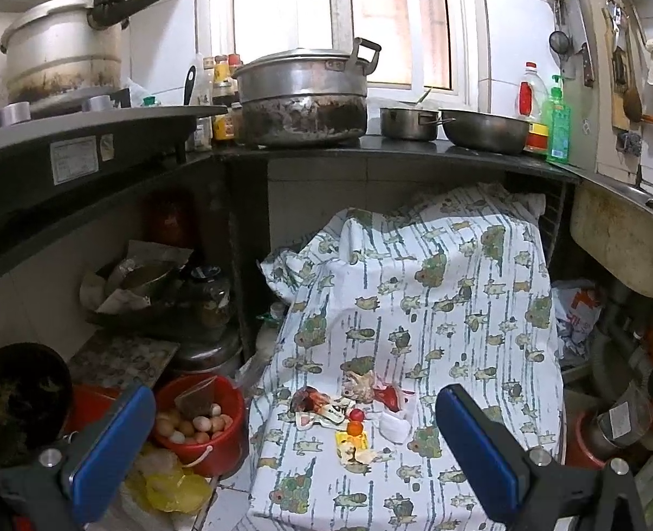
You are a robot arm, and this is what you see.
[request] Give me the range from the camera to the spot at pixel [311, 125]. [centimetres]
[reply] I'd say 53.3 centimetres.
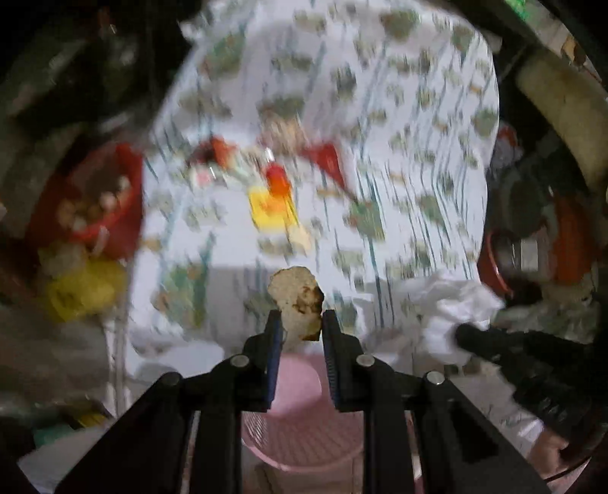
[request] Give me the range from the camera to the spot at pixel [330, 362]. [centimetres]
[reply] I'd say 8.5 centimetres.
